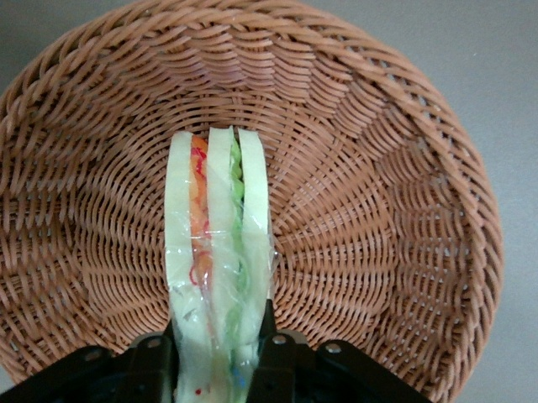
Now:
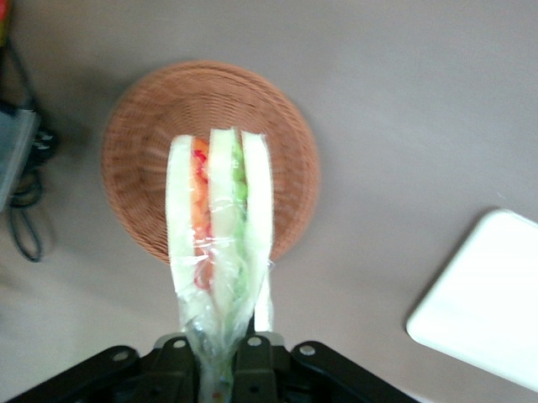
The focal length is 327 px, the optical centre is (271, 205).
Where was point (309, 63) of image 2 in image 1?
[495, 74]
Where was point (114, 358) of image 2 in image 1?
on the gripper
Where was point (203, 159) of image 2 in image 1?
moved
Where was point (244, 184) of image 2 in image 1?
moved
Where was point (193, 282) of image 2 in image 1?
moved
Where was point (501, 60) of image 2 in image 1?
out of view
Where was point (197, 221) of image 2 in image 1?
moved
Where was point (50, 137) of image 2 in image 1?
out of view
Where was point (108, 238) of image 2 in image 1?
out of view
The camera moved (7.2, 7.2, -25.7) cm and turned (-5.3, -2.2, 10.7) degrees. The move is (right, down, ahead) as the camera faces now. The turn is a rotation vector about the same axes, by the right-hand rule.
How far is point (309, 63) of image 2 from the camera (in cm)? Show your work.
In image 1: (495, 74)
Lens distortion: small
Corrected for the turn = (495, 74) rotated by (5.3, 2.2, -10.7) degrees = (492, -11)
Disparity in x = 492 - 309 = 183 px
Pixels from centre = 492 - 271 = 221 px
Depth = (focal length · move right - pixels from centre · move ahead) / disparity = (327 · 7.2 - 221 · (-25.7)) / 183 = (2354.4 - (-5679.7)) / 183 = 8034.1 / 183 = 43.9 cm
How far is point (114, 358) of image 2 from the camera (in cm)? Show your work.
In image 1: it moves with the camera, so can't triangulate
Estimated depth ≈ 10.3 cm
